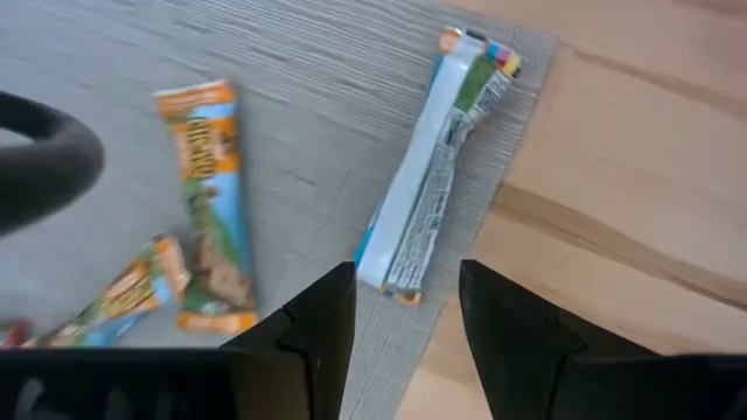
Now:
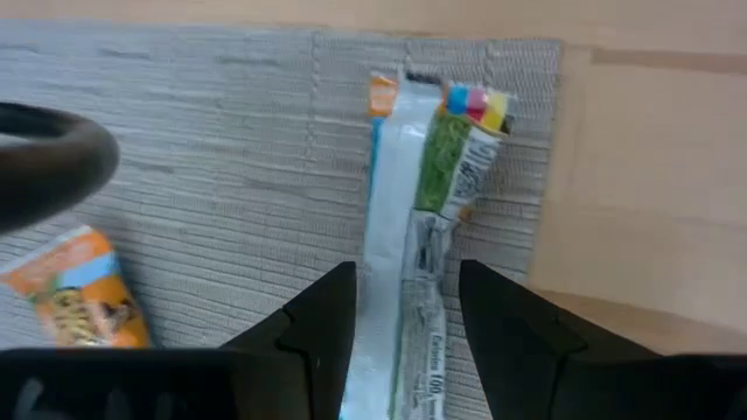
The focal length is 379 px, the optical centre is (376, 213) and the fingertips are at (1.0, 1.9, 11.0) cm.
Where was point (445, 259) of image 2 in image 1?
[461, 144]
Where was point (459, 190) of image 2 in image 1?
[480, 103]
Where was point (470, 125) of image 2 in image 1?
[496, 67]
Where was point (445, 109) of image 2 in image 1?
[484, 55]
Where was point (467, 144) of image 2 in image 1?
[492, 77]
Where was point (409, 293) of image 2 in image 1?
[436, 155]
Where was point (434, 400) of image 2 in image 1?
[431, 234]
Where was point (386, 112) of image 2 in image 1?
[449, 50]
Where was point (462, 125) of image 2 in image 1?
[492, 66]
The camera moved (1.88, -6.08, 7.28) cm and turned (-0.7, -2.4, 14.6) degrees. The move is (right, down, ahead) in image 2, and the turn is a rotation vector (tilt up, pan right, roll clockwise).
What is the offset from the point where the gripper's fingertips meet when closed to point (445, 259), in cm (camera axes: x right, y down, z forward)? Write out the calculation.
Match in image 1: (461, 144)
Lens distortion: small
With the camera's turn undone = (461, 144) rotated by (0.7, 2.4, -14.6) degrees = (457, 117)
Parallax in y = 117 - 259 = -142 px
Pixels from centre = 117 - 213 = -96 px
Depth = (focal length · move down - pixels from centre · move ahead) / parallax = (379 · (-6.08) - (-96) · 7.28) / (-142) = (-2304.32 - (-698.88)) / (-142) = -1605.44 / (-142) = 11.3 cm
Right of the camera = (x - centre x) · depth / focal length = (445 - 376) · 11.3 / 379 = 2.1 cm
Down from the camera = (y - centre y) · depth / focal length = (259 - 213) · 11.3 / 379 = 1.4 cm
Offset = (right, down, depth) - fingertips = (2.1, 1.4, 11.3) - (1.0, 1.9, 11.0) = (1.1, -0.5, 0.3) cm
Would the fingertips close on that exact spot? maybe
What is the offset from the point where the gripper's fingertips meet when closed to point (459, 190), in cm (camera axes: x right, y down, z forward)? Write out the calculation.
Match in image 1: (480, 103)
Lens distortion: small
With the camera's turn undone = (480, 103) rotated by (0.7, 2.4, -14.6) degrees = (465, 72)
Parallax in y = 72 - 190 = -118 px
Pixels from centre = 72 - 213 = -141 px
Depth = (focal length · move down - pixels from centre · move ahead) / parallax = (379 · (-6.08) - (-141) · 7.28) / (-118) = (-2304.32 - (-1026.48)) / (-118) = -1277.84 / (-118) = 10.8 cm
Right of the camera = (x - centre x) · depth / focal length = (459 - 376) · 10.8 / 379 = 2.4 cm
Down from the camera = (y - centre y) · depth / focal length = (190 - 213) · 10.8 / 379 = -0.7 cm
Offset = (right, down, depth) - fingertips = (2.4, -0.7, 10.8) - (1.0, 1.9, 11.0) = (1.4, -2.6, -0.2) cm
Would the fingertips close on that exact spot? no
